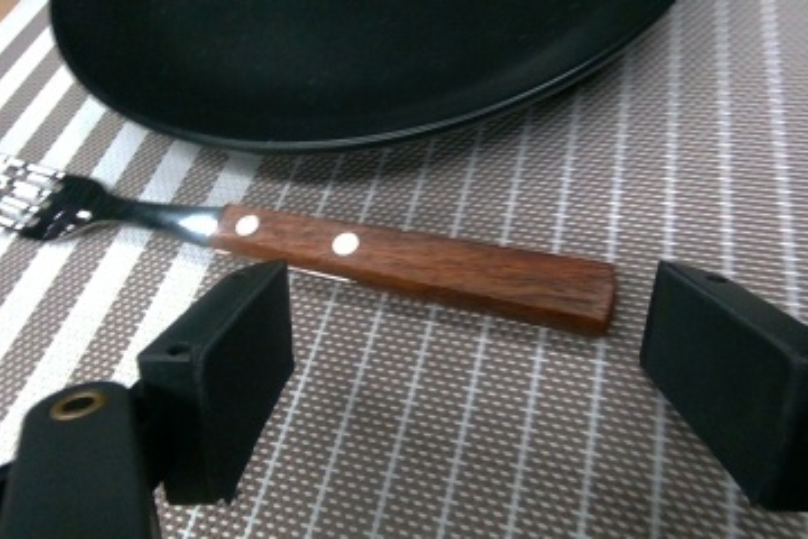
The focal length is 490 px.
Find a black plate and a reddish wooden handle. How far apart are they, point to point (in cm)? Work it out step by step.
Black plate: at (301, 75), depth ~ 14.8 cm
Reddish wooden handle: at (544, 288), depth ~ 10.3 cm
Offset across the image ~ 8.9 cm
Depth offset = 14.8 - 10.3 = 4.5 cm
Total distance = sqrt(offset across the image**2 + depth offset**2) = sqrt(8.9**2 + 4.5**2) = 10.0 cm
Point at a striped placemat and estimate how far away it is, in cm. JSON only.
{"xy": [467, 425], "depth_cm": 10.2}
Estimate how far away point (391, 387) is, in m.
0.109
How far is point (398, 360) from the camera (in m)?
0.111
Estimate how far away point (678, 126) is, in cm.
13.0
